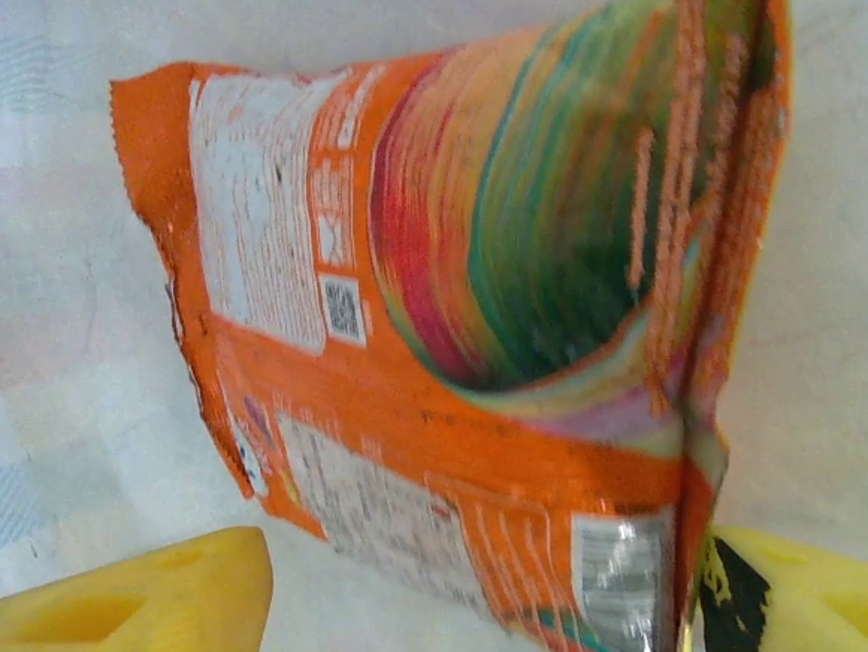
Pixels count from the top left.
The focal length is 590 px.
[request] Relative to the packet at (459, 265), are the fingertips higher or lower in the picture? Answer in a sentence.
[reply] In the picture, the fingertips appear lower than the packet at (459, 265).
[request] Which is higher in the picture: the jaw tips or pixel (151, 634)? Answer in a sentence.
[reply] In the picture, the jaw tips appear higher than pixel (151, 634).
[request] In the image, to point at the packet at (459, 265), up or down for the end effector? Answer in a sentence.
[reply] Head up to aim at the packet.
